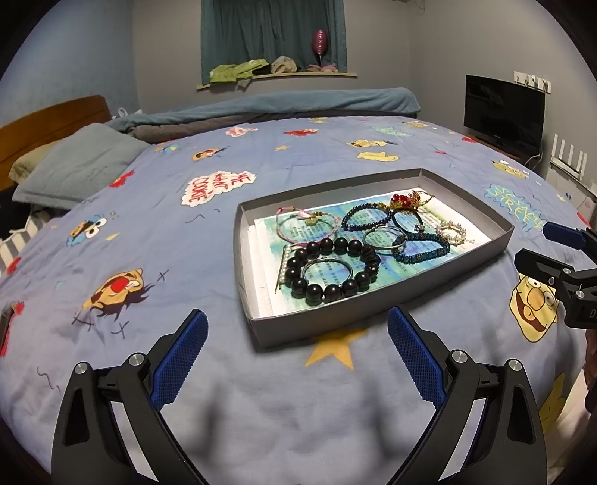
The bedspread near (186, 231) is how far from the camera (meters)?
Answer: Estimated at 0.303 m.
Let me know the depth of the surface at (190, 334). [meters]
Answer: It's roughly 0.088 m from the lens.
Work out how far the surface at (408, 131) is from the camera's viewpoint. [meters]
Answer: It's 0.743 m away.
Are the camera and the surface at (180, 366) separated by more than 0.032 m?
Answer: yep
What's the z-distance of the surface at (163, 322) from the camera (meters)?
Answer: 0.172 m.
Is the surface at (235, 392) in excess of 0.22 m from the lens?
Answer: nope
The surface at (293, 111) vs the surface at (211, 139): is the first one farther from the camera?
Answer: yep
